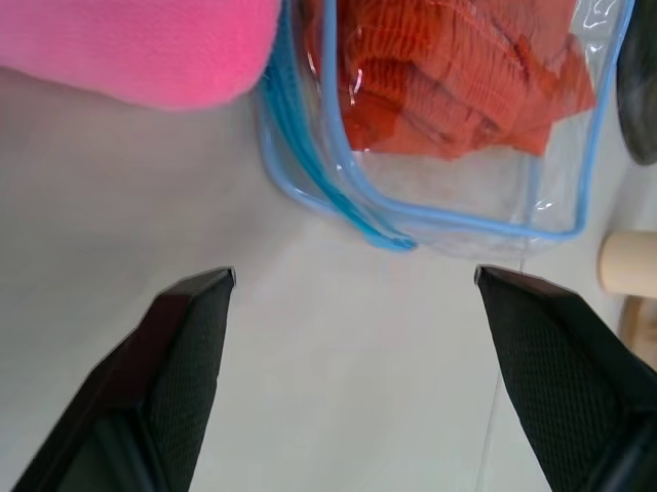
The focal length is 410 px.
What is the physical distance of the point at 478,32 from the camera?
0.123 meters

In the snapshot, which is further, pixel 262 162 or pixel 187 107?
pixel 262 162

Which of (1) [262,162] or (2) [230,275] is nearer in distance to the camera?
(2) [230,275]

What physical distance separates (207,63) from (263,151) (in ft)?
0.178

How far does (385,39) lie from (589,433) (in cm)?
10.2

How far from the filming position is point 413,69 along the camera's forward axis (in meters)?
0.118

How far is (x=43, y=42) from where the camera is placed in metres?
0.074

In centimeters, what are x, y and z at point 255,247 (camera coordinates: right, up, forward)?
(-2.4, -0.1, 14.0)

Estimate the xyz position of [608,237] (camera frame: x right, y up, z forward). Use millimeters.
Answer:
(281, 8, 398)

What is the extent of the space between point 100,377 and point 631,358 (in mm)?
80

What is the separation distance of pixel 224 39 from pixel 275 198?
0.067 metres

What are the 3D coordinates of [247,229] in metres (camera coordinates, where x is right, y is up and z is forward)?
(-0.026, 0.006, 0.139)

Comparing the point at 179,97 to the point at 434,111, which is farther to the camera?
the point at 434,111

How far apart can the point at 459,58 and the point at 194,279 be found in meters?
0.100

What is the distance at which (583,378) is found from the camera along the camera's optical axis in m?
0.062

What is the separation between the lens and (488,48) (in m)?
0.128

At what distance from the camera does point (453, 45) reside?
0.387ft

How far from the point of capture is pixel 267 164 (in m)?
0.139

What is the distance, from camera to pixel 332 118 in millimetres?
117

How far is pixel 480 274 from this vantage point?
10.0 centimetres
